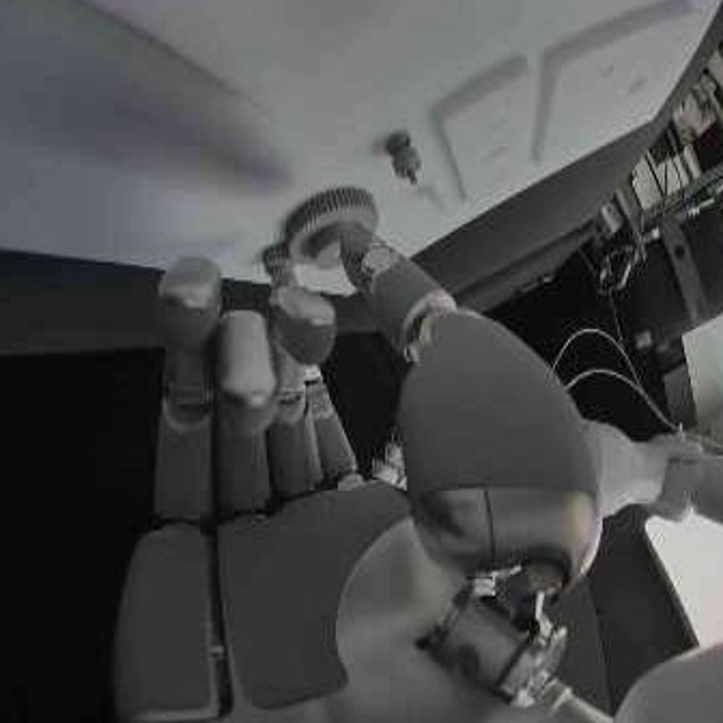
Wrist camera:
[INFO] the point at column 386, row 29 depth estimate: 7 centimetres.
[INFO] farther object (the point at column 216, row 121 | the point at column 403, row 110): The point at column 403, row 110.
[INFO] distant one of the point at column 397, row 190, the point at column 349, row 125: The point at column 397, row 190.
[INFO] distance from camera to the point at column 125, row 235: 11 centimetres.
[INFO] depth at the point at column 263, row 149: 10 centimetres.
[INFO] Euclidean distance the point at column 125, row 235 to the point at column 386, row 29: 13 centimetres.
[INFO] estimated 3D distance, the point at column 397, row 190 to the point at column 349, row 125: 7 centimetres.
